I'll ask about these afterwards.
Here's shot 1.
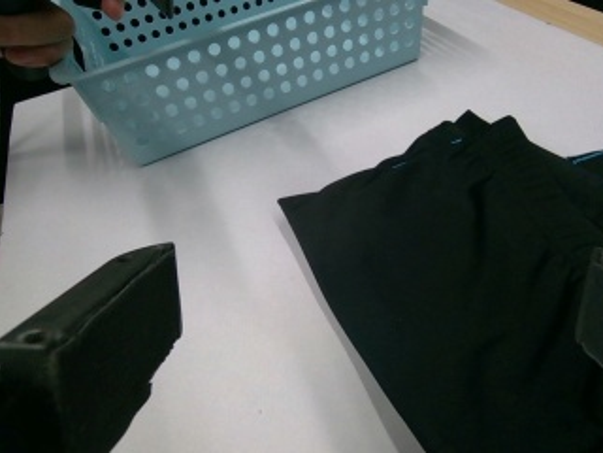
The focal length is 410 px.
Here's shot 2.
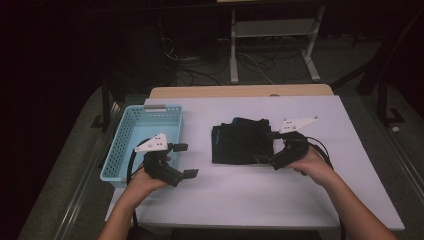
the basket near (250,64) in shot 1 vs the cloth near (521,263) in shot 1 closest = the cloth
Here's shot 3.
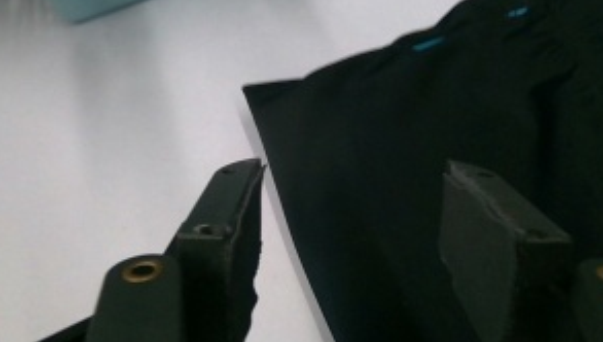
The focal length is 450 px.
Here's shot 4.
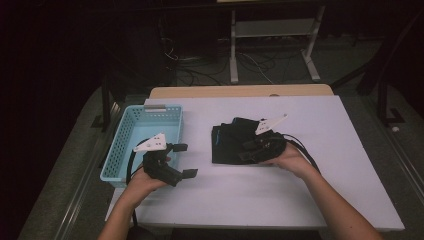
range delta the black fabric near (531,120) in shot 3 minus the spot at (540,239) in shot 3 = 9.6 cm
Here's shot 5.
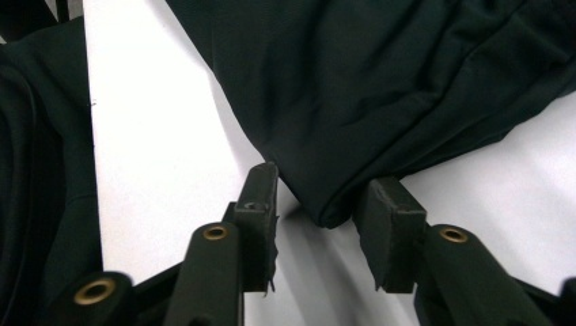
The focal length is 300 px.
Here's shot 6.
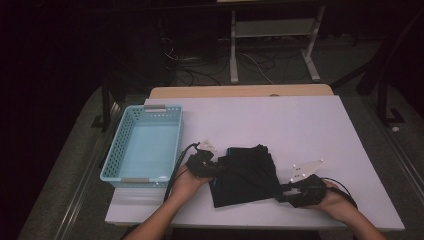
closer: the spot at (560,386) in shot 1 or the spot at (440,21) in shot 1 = the spot at (560,386) in shot 1
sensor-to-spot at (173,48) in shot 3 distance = 24.0 cm
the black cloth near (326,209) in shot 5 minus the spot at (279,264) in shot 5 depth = -2.4 cm
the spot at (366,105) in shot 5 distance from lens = 8.9 cm
